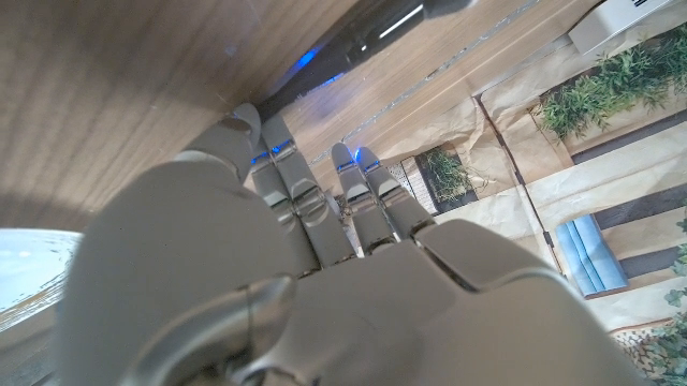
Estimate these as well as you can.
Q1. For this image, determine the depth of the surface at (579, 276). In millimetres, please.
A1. 410 mm

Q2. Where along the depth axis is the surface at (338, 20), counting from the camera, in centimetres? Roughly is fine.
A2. 11 cm

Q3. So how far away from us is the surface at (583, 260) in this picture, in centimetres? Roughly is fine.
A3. 41 cm

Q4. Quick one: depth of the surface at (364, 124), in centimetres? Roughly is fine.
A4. 27 cm

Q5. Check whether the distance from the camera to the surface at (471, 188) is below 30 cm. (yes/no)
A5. no

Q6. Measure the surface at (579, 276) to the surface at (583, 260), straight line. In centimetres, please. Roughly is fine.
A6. 3 cm

